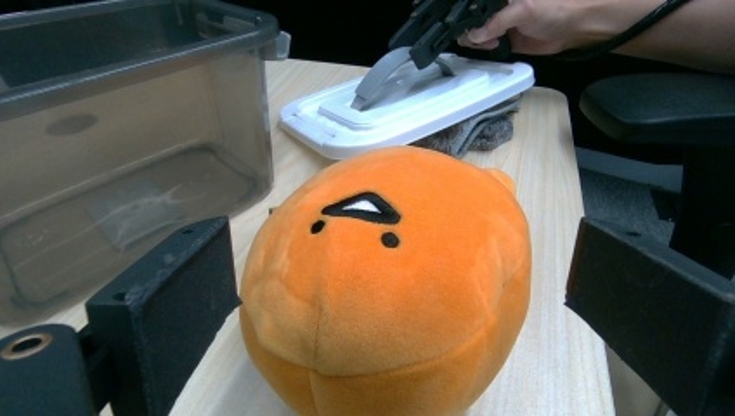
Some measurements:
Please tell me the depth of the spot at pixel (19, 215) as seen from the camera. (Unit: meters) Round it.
approx. 0.19 meters
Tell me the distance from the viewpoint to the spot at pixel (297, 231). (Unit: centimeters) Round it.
approx. 13 centimeters
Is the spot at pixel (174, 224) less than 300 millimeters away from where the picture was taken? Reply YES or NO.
YES
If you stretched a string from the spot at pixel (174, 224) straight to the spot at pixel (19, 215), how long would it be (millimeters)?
approx. 82 millimeters
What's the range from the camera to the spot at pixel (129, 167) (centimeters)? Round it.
approx. 22 centimeters
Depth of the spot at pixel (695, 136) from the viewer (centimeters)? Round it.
approx. 28 centimeters
